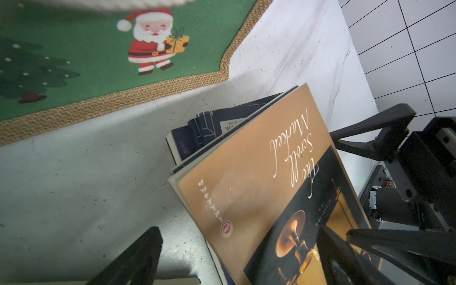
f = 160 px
Prompt: Which way should you move, and how far in each direction, so you point directly at the brown book at <258, 186> (m)? A rough figure will do. Answer in JSON. Count right and down as positive.
Response: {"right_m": 0.01, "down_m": -0.02}

Prompt: Approach-axis distance from fingertips to the brown book at <258, 186>, please. In m, please. A rough figure will do. Answer in JSON.
Response: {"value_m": 0.02}

